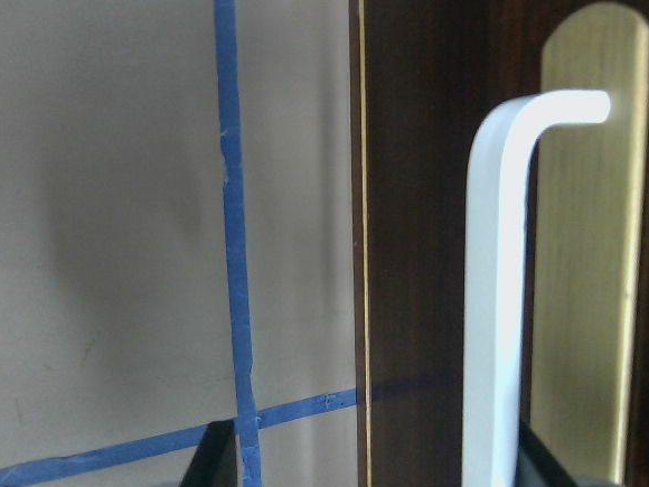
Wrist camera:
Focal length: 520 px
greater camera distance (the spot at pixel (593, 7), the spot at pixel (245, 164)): the spot at pixel (245, 164)
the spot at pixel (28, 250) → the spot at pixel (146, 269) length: 48 mm
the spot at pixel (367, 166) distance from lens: 260 mm
